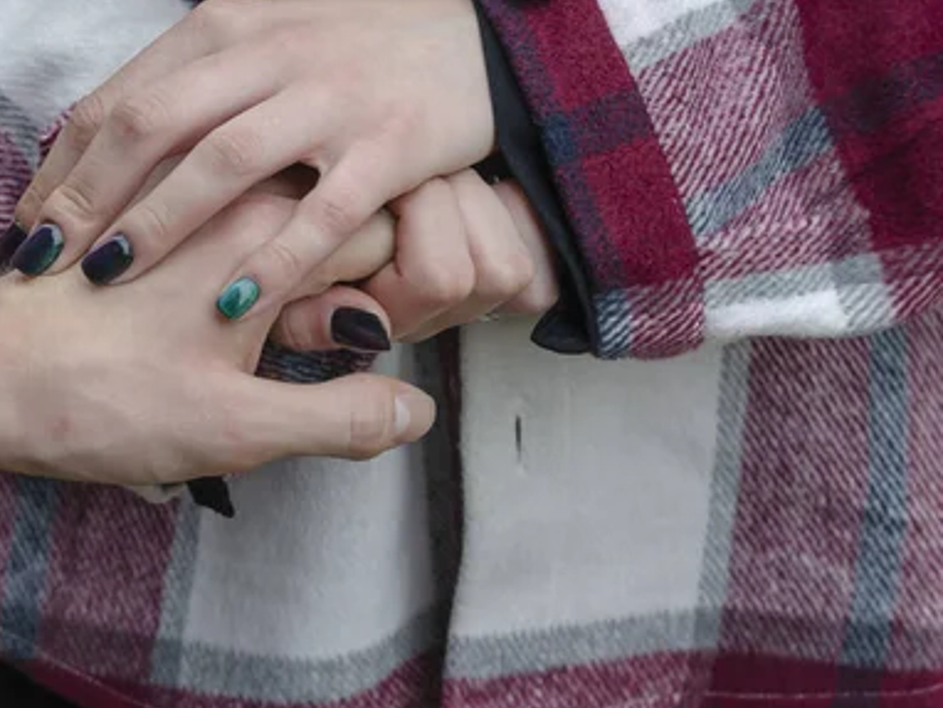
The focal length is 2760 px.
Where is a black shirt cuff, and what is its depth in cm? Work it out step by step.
Pixel: (541, 198)
Edge pixels: (477, 1), (583, 351)
Size in pixels = √((583 - 477)² + (351 - 1)²) = 366 px
Physical size ≈ 11.2 cm
Distance from the camera = focal length × physical size / size in pixels = 2760 × 11.2 / 366 = 84.5 cm
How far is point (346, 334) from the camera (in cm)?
84.3
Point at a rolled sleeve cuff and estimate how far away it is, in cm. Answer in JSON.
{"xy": [598, 151], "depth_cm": 83.5}
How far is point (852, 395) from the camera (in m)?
0.91
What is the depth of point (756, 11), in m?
0.85
